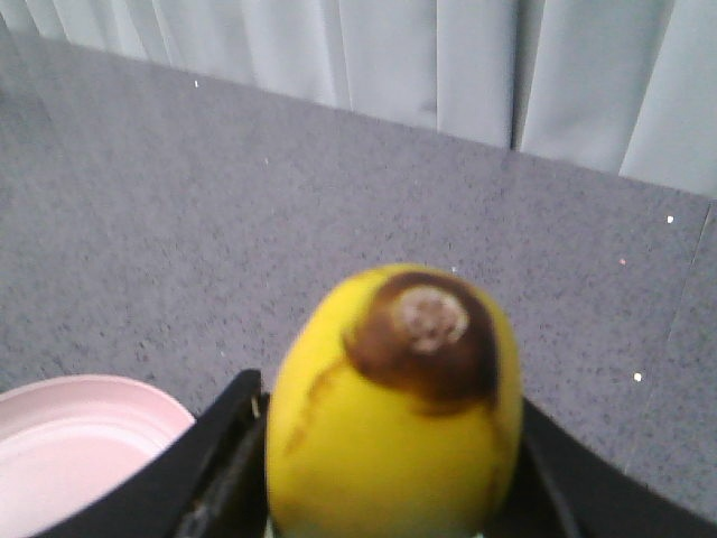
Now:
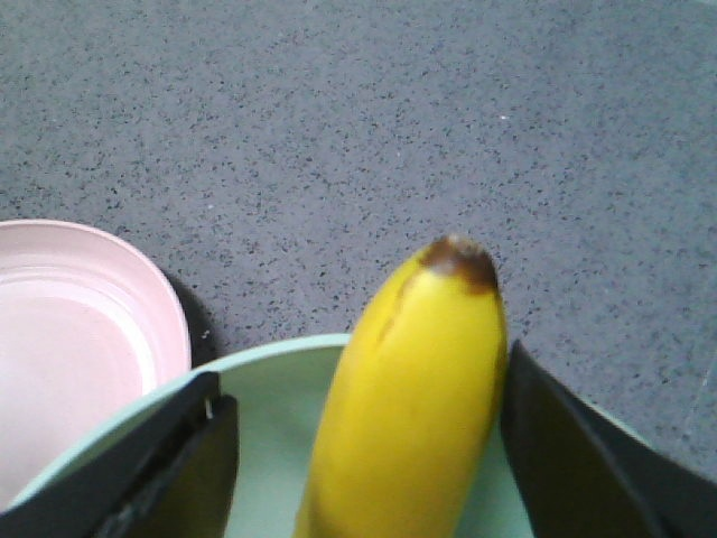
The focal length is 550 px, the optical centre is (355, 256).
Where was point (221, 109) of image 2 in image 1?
[228, 273]
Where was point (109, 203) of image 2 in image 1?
[137, 356]
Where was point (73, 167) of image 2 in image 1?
[106, 328]
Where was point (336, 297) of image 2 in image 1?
hidden
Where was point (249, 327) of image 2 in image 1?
hidden
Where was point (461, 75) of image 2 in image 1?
[418, 237]
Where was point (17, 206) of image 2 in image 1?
[60, 364]
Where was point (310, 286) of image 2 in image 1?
hidden
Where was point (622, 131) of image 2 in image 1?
[546, 276]
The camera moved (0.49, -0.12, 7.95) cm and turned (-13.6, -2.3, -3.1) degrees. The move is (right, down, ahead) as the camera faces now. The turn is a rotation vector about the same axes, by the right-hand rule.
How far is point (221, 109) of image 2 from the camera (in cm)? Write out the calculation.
Same point in image 1: (228, 273)
Lens distortion: small
Corrected for the turn = (228, 273) rotated by (13.6, 2.3, 3.1) degrees = (251, 135)
Disparity in x = 251 - 221 = 30 px
Pixels from centre = 251 - 355 = -104 px
Depth = (focal length × move right - pixels from centre × move ahead) / disparity = (550 × 0.49 - (-104) × 7.95) / 30 = (269.5 - (-826.8)) / 30 = 1096.3 / 30 = 36.5 cm
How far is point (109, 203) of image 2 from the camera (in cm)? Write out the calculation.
Same point in image 1: (137, 356)
Lens distortion: small
Corrected for the turn = (137, 356) rotated by (13.6, 2.3, 3.1) degrees = (163, 213)
Disparity in x = 163 - 109 = 54 px
Pixels from centre = 163 - 355 = -192 px
Depth = (focal length × move right - pixels from centre × move ahead) / disparity = (550 × 0.49 - (-192) × 7.95) / 54 = (269.5 - (-1526.4)) / 54 = 1795.9 / 54 = 33.3 cm
